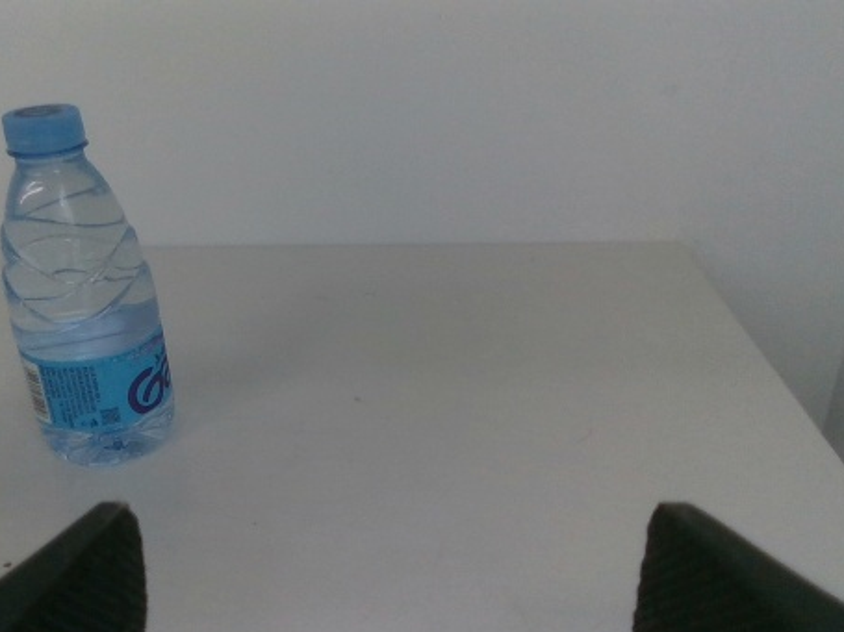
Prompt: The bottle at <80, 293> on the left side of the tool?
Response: yes

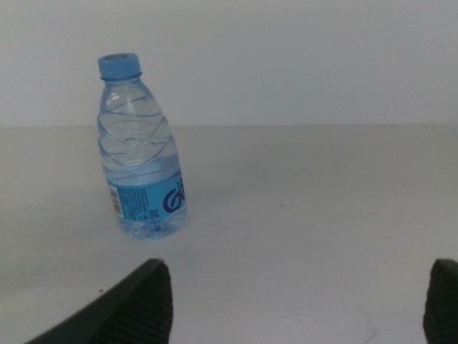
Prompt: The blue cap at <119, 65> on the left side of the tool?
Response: yes

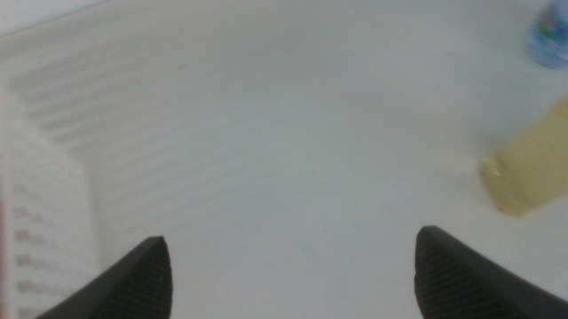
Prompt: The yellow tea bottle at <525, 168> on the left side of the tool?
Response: no

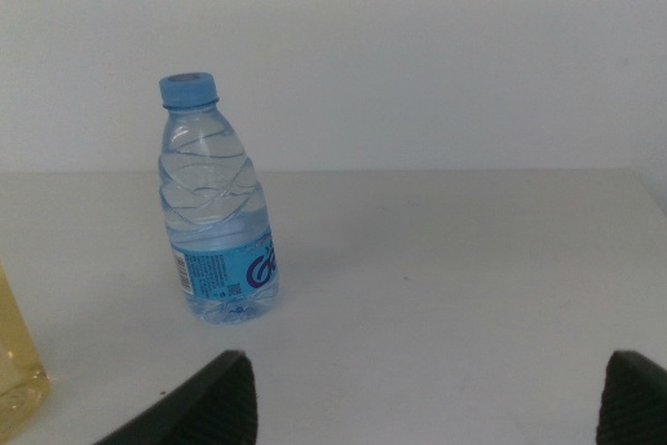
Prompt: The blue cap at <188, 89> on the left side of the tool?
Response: yes

